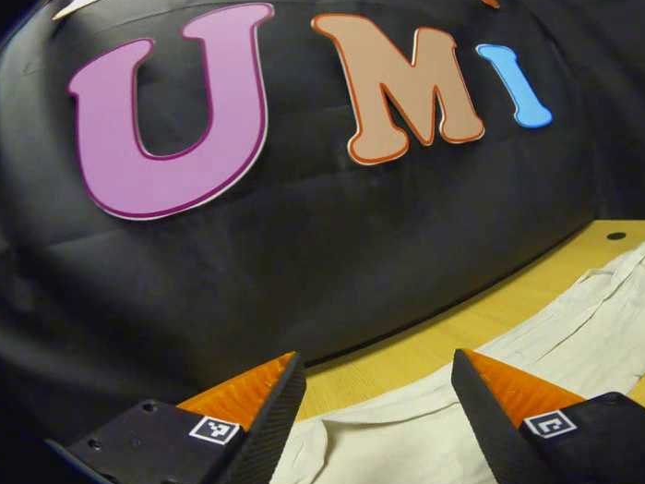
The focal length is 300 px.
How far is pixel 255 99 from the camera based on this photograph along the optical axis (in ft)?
1.108

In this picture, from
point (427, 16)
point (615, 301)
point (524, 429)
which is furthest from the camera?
point (427, 16)

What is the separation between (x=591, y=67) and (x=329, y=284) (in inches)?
39.47

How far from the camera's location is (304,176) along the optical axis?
0.385 m

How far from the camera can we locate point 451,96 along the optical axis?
0.430 m

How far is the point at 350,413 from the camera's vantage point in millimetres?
267

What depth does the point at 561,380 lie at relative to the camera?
190 mm

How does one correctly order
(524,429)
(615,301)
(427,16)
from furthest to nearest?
(427,16) > (615,301) > (524,429)

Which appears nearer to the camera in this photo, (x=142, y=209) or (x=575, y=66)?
(x=142, y=209)

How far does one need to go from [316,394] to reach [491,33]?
0.902m

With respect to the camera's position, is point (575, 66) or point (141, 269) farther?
point (575, 66)

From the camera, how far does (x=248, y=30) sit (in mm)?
318

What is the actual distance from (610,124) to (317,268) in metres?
0.930

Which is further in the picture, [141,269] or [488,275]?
[488,275]

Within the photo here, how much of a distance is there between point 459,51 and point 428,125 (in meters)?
0.248

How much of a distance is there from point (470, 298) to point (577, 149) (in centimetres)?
56.0

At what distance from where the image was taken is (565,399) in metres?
0.065

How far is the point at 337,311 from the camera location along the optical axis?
1.376 ft

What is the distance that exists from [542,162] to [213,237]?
664 millimetres

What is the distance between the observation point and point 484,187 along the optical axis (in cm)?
45.9

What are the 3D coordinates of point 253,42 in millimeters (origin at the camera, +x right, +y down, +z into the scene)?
(-115, -317, 323)

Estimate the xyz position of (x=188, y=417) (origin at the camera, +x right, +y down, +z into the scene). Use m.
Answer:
(-0.047, 0.065, 0.073)

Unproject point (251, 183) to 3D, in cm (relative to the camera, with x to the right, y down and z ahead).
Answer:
(-9.3, -8.3, 36.5)
